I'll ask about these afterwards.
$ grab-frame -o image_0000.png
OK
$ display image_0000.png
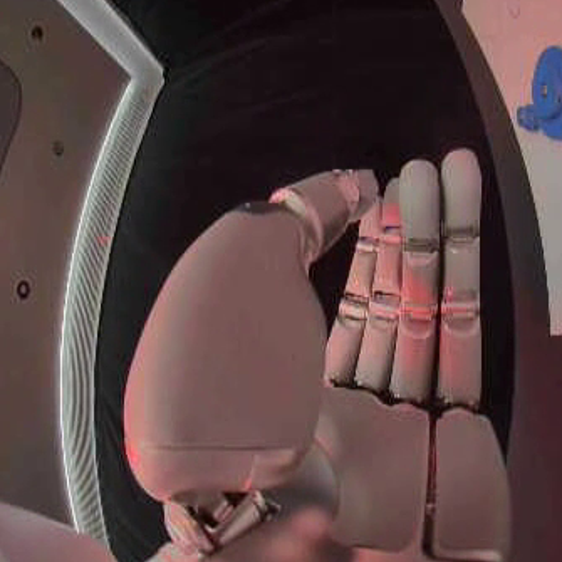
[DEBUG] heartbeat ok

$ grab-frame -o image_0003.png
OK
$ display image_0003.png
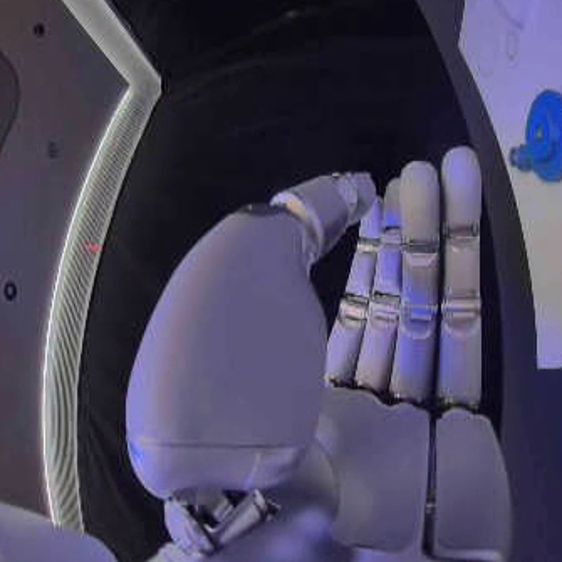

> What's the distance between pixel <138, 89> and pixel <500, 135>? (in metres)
2.02 m
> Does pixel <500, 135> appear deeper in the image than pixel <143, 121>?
no
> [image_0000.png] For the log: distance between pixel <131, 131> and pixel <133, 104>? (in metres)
0.17 m
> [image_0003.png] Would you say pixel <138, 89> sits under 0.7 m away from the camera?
no
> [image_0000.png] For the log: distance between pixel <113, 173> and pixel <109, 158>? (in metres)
0.09 m
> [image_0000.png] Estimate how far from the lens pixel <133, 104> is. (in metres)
1.28 m
